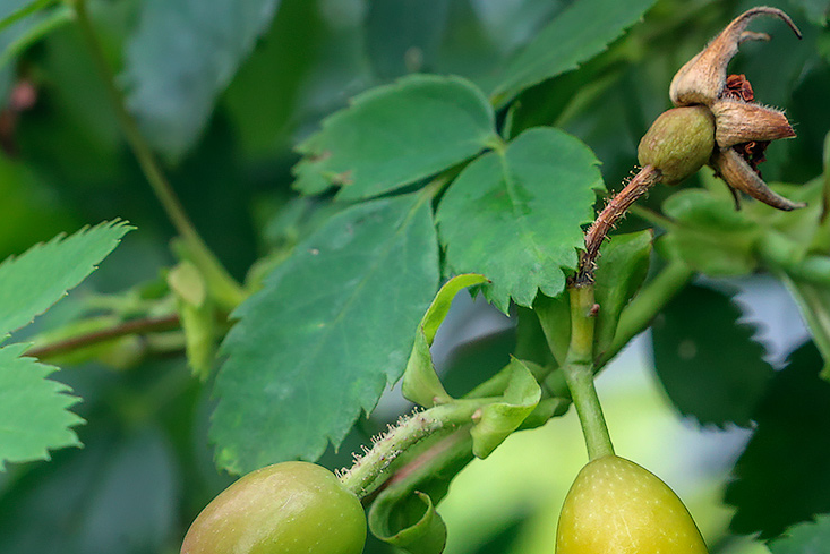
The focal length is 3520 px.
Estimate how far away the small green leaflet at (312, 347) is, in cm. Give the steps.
Edges: (433, 216), (216, 456)
Physical size ≈ 2.6 cm
Size in the image = √((433 - 216)² + (456 - 216)²) = 324 px
Depth = focal length × physical size / size in the image = 3520 × 2.6 / 324 = 28.2 cm
